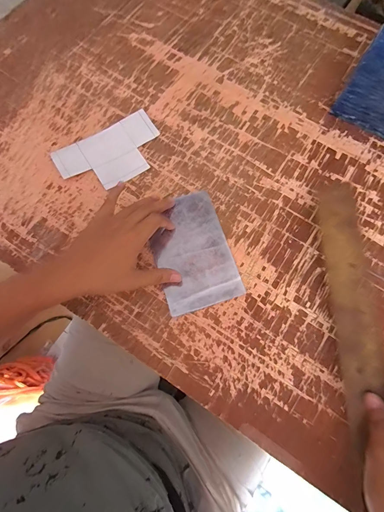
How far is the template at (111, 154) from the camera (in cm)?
43.6
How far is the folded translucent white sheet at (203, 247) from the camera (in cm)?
39.7
